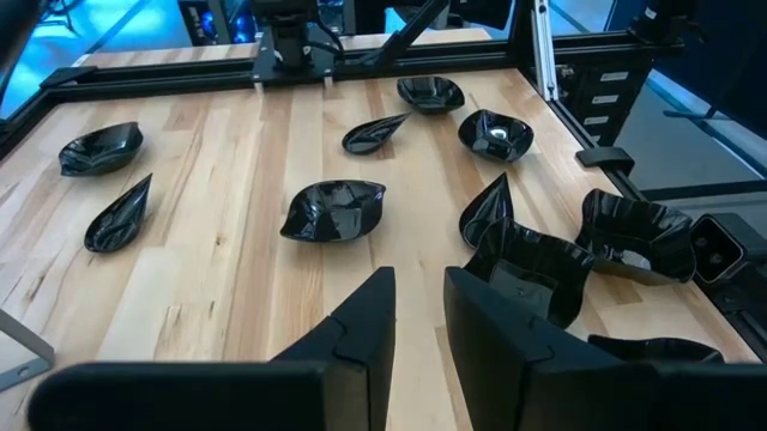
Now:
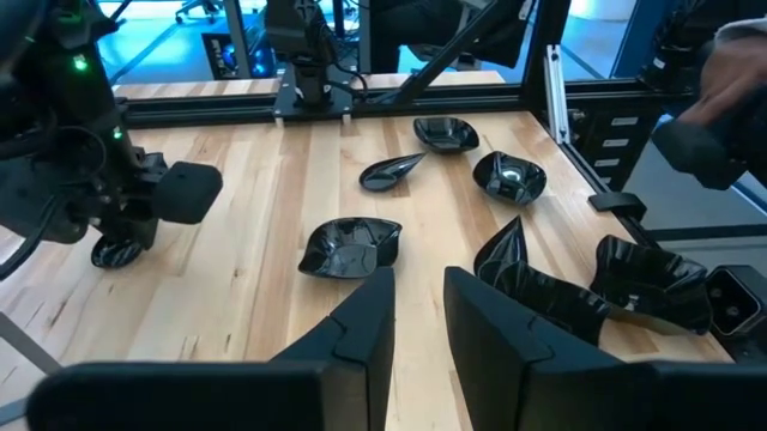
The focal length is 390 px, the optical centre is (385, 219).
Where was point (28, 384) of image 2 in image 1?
[12, 361]
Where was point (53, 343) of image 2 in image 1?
[32, 317]
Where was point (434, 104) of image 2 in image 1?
[418, 64]
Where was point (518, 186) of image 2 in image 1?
[505, 144]
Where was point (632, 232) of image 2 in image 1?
[619, 186]
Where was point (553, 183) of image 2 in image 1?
[540, 140]
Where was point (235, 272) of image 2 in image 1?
[217, 239]
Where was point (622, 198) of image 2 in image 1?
[610, 152]
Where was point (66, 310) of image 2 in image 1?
[45, 284]
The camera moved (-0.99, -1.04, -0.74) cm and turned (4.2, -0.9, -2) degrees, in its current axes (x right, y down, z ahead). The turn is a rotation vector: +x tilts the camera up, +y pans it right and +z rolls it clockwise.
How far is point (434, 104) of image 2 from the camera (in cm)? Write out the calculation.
In image 1: (418, 64)
Lens distortion: small
With the camera's turn undone = (418, 64) rotated by (-4.2, 0.9, 2) degrees = (428, 97)
Shift in y = 97 - 104 = -7 px, too small to triangulate
Estimated depth ≈ 63.7 cm
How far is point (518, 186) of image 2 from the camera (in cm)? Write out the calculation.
In image 1: (505, 144)
Lens distortion: small
With the camera's turn undone = (505, 144) rotated by (-4.2, 0.9, 2) degrees = (512, 177)
Shift in y = 177 - 186 = -9 px, too small to triangulate
Estimated depth ≈ 45.5 cm
